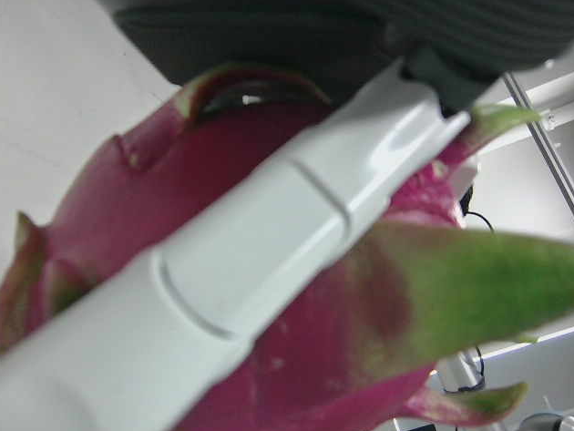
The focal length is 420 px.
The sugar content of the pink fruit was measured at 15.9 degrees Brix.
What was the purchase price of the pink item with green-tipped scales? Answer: The photo does not show what was paid for it, so I cannot tell.
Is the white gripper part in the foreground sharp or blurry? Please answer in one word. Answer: Blurry
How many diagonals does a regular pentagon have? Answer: A regular pentagon has five diagonals.
Which has the larger depth value, the point at x=18, y=166 or the point at x=360, y=361? Answer: The point at x=18, y=166
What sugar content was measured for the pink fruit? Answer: The measured sugar content was 15.9 degrees Brix.
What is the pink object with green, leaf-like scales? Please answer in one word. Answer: Pitaya
